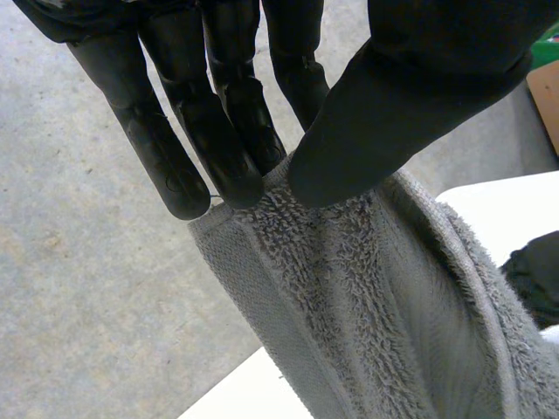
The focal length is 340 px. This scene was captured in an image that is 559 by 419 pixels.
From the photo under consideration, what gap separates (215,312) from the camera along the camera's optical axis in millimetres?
707

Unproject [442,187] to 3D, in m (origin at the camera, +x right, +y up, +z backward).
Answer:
(0.476, 0.074, -1.004)

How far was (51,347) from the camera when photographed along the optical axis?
58.6cm

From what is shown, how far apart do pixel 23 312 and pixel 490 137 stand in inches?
51.65

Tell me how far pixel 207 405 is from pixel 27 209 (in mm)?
477

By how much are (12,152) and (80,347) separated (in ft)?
1.181

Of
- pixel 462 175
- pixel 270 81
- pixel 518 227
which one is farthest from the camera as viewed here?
pixel 462 175

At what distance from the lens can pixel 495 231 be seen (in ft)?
2.101

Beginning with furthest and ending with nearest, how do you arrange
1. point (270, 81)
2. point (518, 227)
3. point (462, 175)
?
point (462, 175)
point (270, 81)
point (518, 227)

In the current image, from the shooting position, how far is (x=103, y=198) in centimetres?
63.5

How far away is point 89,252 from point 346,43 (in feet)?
2.578

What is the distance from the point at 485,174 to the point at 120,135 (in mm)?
1057

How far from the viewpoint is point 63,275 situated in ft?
1.970

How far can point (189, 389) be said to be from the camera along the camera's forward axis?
67.5 centimetres

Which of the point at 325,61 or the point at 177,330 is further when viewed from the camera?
the point at 325,61

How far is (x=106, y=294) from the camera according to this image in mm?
626

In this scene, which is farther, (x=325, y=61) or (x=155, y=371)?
(x=325, y=61)

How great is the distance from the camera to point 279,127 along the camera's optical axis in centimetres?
79.5

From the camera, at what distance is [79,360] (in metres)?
0.602

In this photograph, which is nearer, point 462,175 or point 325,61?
point 325,61

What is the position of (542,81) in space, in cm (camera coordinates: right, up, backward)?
(90.3, 45.1, -116.9)

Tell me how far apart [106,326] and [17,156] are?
335mm

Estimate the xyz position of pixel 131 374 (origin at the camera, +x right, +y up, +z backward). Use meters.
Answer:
(-0.278, -0.304, -0.635)
